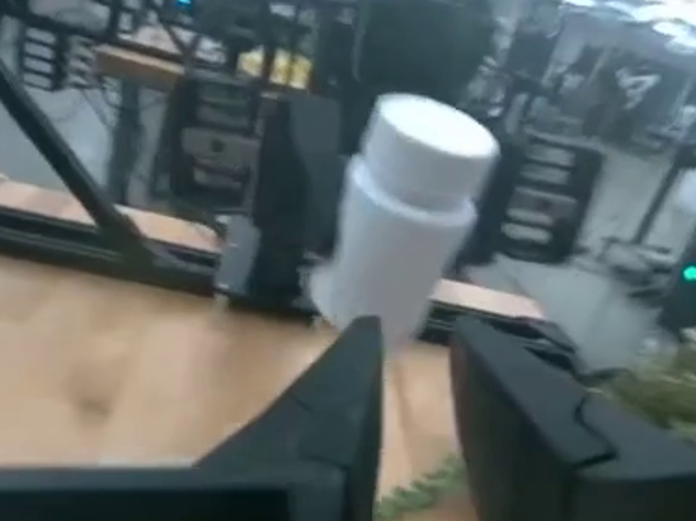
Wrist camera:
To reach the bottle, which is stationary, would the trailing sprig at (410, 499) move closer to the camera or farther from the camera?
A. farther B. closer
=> B.
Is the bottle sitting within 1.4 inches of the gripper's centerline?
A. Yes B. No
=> A.
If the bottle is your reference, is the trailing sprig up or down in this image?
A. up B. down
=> B.
